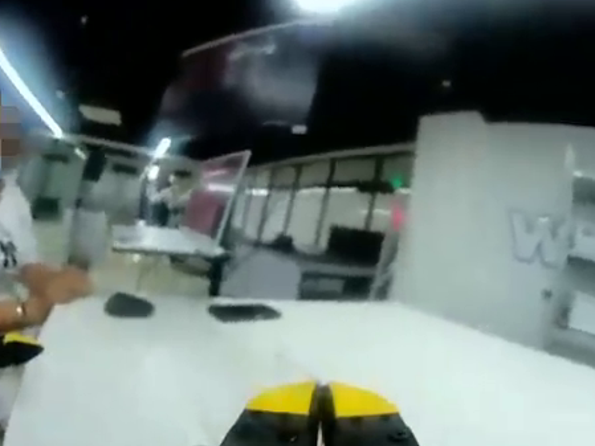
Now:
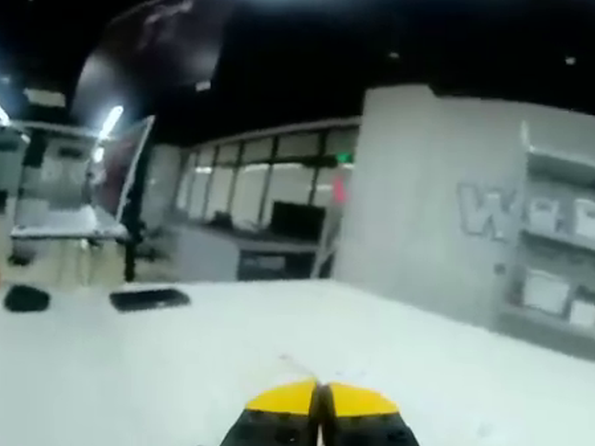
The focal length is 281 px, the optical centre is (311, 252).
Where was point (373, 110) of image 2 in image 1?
[426, 137]
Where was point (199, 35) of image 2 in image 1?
[283, 75]
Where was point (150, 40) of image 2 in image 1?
[236, 77]
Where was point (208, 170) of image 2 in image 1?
[264, 192]
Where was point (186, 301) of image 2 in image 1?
[278, 316]
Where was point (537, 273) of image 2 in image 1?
[582, 297]
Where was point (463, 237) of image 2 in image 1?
[514, 263]
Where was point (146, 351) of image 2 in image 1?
[256, 354]
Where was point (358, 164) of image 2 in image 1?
[415, 190]
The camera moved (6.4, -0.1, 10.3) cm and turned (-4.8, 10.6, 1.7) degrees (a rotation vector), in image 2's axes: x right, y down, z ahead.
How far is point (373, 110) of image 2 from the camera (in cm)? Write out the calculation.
Same point in image 1: (426, 137)
Lens distortion: too large to triangulate
Depth ≈ 311.4 cm
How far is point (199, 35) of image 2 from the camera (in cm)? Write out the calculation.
Same point in image 1: (283, 75)
Lens distortion: too large to triangulate
Depth ≈ 42.1 cm
